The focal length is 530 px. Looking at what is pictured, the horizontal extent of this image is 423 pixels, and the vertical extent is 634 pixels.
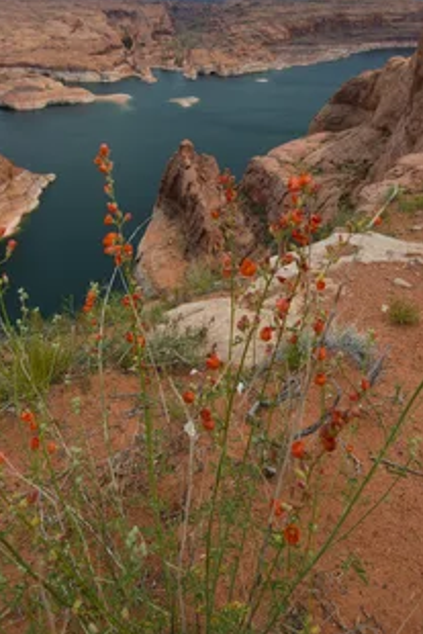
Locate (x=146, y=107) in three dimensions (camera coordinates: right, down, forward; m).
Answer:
(-9.33, -29.73, 70.60)

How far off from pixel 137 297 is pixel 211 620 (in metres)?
1.36

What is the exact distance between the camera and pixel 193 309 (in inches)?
254

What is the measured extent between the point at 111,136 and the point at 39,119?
1370 cm

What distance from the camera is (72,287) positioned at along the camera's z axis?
102 feet

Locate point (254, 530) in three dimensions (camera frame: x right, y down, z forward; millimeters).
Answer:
(254, 1147, 3294)

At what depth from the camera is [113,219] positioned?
6.91 ft

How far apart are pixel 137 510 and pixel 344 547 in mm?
1251

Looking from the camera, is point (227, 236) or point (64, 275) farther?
point (64, 275)

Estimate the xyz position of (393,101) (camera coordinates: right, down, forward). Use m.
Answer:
(8.05, -9.55, 21.50)

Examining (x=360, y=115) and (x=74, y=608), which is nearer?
(x=74, y=608)

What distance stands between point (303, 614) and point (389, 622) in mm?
436

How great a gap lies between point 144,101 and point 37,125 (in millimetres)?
19347

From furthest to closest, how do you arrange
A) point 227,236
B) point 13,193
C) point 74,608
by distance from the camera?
1. point 13,193
2. point 227,236
3. point 74,608

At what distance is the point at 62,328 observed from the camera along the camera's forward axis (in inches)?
240

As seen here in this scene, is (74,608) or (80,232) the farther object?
(80,232)

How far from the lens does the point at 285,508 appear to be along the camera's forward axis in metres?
2.05

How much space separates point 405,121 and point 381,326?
1686 centimetres

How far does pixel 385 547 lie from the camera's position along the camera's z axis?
3.24m

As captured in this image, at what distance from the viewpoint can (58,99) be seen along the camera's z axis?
6943 cm

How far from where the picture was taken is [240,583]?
9.98 feet

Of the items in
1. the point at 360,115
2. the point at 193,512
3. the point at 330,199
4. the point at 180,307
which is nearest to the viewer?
the point at 193,512

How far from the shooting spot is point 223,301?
6.44m
